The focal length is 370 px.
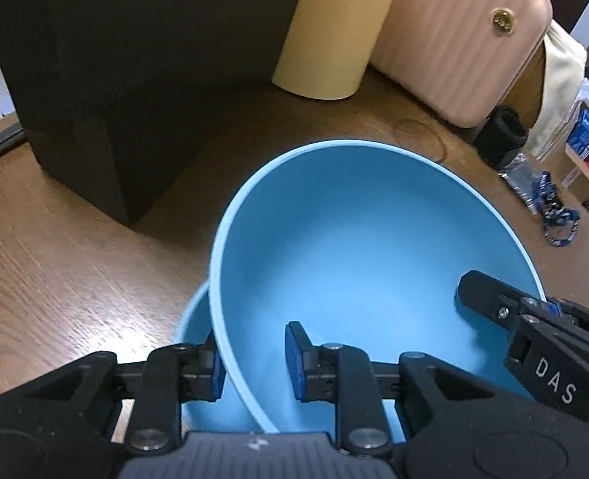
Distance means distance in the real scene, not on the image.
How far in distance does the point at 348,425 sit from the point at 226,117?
0.349 metres

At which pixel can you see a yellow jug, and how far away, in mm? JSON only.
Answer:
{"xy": [332, 29], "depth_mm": 360}

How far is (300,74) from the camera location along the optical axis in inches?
16.28

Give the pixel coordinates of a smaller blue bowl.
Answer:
[216,415]

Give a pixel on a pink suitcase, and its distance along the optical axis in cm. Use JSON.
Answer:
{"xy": [462, 44], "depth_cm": 39.2}

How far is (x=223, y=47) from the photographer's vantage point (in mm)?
266

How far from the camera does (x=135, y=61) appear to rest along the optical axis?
0.187m

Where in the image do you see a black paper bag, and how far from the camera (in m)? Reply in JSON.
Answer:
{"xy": [141, 29], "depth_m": 0.173}

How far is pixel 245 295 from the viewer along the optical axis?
0.153m

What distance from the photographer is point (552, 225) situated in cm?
45.0

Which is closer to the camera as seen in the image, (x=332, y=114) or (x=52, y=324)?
(x=52, y=324)

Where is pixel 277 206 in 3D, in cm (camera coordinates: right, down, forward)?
(-0.8, -1.4, 16.3)

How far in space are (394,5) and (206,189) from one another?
1.147ft

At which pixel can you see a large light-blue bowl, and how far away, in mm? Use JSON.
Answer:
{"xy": [362, 255], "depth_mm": 201}

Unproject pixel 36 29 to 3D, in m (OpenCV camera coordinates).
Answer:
(-0.143, -0.121, 0.149)

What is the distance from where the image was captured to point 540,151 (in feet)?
2.112

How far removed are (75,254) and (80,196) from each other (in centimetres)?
6.1

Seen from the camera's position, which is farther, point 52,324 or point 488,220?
point 52,324

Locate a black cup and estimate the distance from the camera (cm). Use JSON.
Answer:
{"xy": [505, 137], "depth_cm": 42.6}

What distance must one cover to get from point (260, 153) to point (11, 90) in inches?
9.77

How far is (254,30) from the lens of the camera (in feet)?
0.969

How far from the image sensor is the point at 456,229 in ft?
0.612

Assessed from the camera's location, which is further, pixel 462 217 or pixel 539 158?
pixel 539 158
